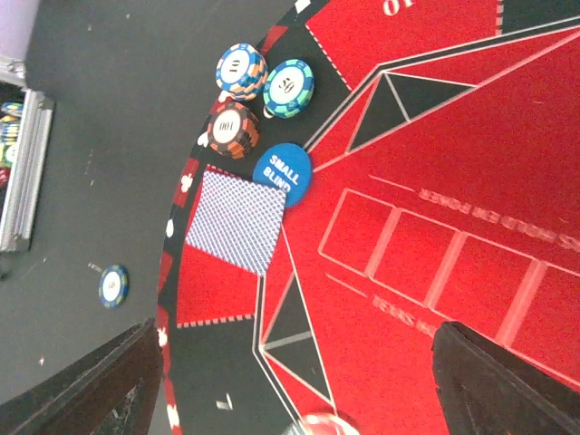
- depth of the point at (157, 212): 32.5 centimeters
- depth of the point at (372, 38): 23.8 centimeters
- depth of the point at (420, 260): 19.8 centimeters
